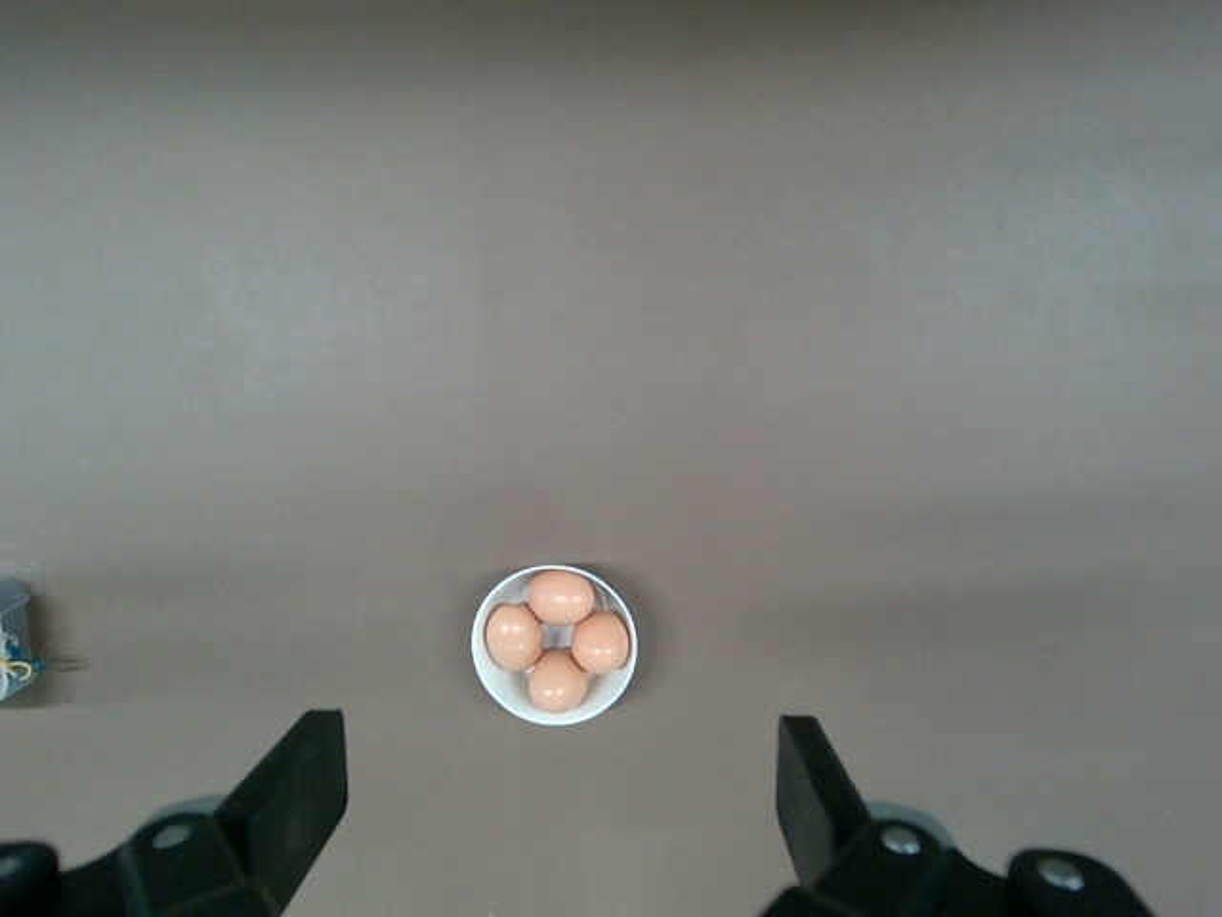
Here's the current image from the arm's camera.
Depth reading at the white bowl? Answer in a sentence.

In this image, the depth of the white bowl is roughly 54.4 cm.

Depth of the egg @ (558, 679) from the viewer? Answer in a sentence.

The camera's distance to the egg @ (558, 679) comes out to 52.6 cm.

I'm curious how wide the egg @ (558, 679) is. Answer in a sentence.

The span of the egg @ (558, 679) from edge to edge is 4.0 cm.

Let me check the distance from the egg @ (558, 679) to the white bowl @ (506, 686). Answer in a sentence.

distance from the egg @ (558, 679) to the white bowl @ (506, 686) is roughly 4.5 cm

